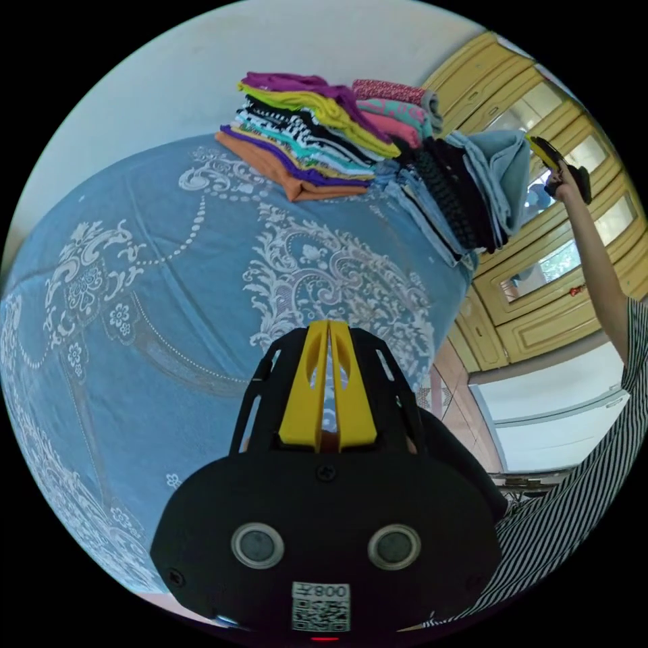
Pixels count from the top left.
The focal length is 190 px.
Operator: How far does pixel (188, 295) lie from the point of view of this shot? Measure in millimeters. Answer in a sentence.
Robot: It's about 160 mm away.
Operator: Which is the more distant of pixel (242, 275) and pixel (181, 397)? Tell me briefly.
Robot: Looks like pixel (242, 275).
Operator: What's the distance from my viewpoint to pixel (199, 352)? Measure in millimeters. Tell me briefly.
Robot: Somewhere near 155 mm.
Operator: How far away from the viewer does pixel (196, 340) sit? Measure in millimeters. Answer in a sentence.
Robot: The depth is 156 mm.
